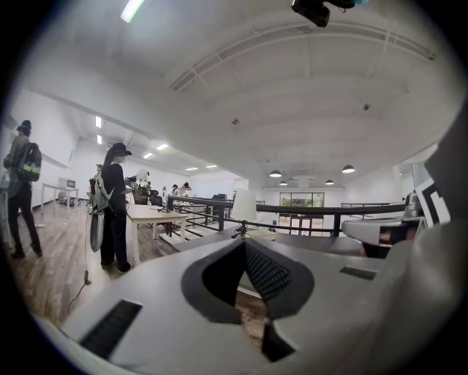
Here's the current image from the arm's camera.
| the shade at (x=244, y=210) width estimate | 12.5 centimeters. |
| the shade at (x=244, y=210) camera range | 61.9 centimeters. |
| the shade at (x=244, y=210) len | 17.5 centimeters. |
